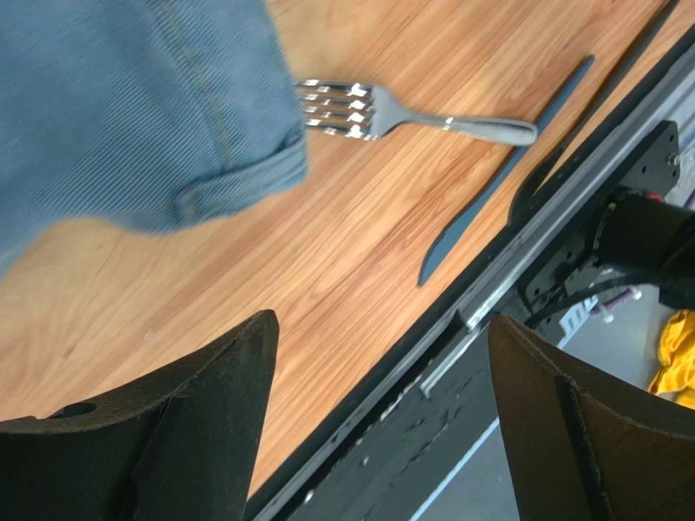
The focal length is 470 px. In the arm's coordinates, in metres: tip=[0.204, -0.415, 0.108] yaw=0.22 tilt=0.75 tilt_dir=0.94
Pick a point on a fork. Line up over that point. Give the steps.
Fork: pixel (394, 113)
Spot straight below the gripper: (266, 236)
Offset right in the picture ≈ 0.067 m
Offset up in the picture ≈ 0.054 m
Picture right, in the arm's axes = (cos(yaw), sin(yaw)) = (cos(0.22), sin(0.22)) = (0.976, 0.218)
Picture up, in the arm's axes = (-sin(yaw), cos(yaw)) = (-0.218, 0.976)
Move = offset right × picture right + offset up × picture up = 0.067 × (0.976, 0.218) + 0.054 × (-0.218, 0.976) = (0.054, 0.067) m
Target = tip + move = (0.204, -0.415) + (0.054, 0.067) = (0.258, -0.348) m
Distance to move = √(0.054² + 0.067²) = 0.086 m
Lined up to begin with (within 0.02 m)? 0.086 ≥ 0.02, so no
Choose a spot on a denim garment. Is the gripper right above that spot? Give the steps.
Denim garment: pixel (78, 98)
Spot straight below the gripper: (266, 236)
Offset right in the picture ≈ -0.065 m
Offset up in the picture ≈ 0.067 m
Picture right, in the arm's axes = (cos(yaw), sin(yaw)) = (cos(0.22), sin(0.22)) = (0.976, 0.218)
Picture up, in the arm's axes = (-sin(yaw), cos(yaw)) = (-0.218, 0.976)
Move = offset right × picture right + offset up × picture up = -0.065 × (0.976, 0.218) + 0.067 × (-0.218, 0.976) = (-0.078, 0.051) m
Target = tip + move = (0.204, -0.415) + (-0.078, 0.051) = (0.126, -0.364) m
Distance to move = √((-0.078)² + 0.051²) = 0.093 m
Lined up (within 0.02 m)? 0.093 ≥ 0.02, so no
